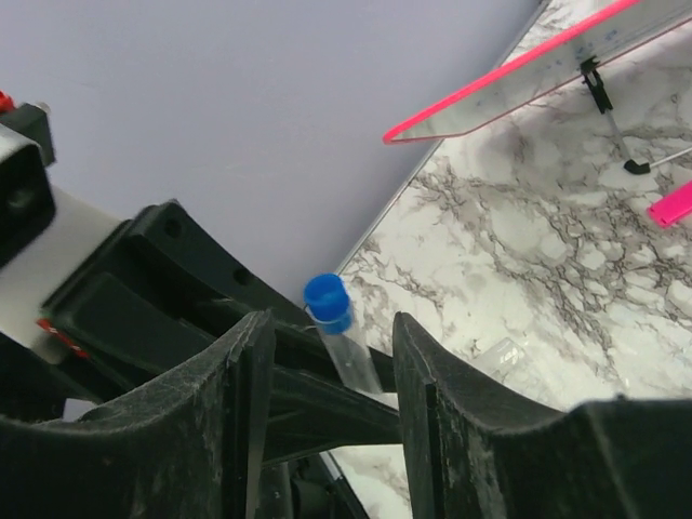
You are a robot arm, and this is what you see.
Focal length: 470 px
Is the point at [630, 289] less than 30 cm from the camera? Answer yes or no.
No
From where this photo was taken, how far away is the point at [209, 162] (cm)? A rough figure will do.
59 cm, roughly.
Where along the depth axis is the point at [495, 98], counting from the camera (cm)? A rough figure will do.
I'd say 39 cm.
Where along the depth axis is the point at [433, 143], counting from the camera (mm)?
That's 733 mm.
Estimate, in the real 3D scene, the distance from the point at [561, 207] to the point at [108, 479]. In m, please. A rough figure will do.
~0.54 m
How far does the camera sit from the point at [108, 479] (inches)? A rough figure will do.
About 2 in.
